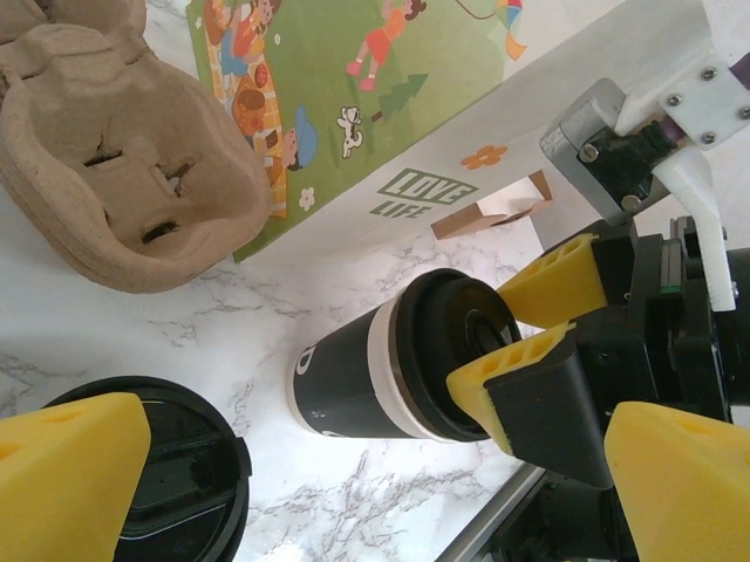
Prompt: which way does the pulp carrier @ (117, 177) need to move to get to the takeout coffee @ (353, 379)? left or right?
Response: Right

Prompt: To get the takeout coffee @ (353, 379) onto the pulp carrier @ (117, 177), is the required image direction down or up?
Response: Up

